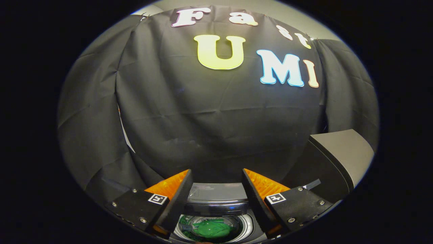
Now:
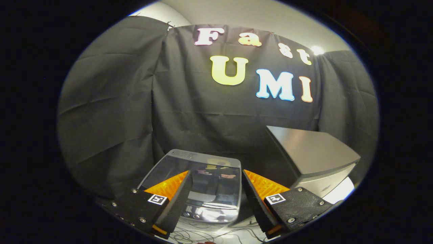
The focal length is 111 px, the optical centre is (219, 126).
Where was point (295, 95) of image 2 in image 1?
[304, 79]
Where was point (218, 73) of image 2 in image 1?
[207, 55]
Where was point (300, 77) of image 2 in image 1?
[304, 60]
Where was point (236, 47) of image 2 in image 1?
[227, 26]
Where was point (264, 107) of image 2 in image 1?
[270, 96]
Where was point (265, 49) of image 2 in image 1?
[263, 29]
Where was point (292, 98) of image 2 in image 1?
[301, 83]
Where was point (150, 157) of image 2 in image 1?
[138, 179]
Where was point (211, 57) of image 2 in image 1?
[196, 37]
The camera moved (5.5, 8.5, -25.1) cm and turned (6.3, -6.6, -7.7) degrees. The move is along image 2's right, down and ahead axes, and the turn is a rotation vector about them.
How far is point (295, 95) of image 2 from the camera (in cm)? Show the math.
In image 1: (304, 79)
Lens distortion: too large to triangulate
Estimated depth ≈ 79.2 cm
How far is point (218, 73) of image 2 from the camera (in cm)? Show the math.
In image 1: (207, 55)
Lens distortion: too large to triangulate
Estimated depth ≈ 80.6 cm
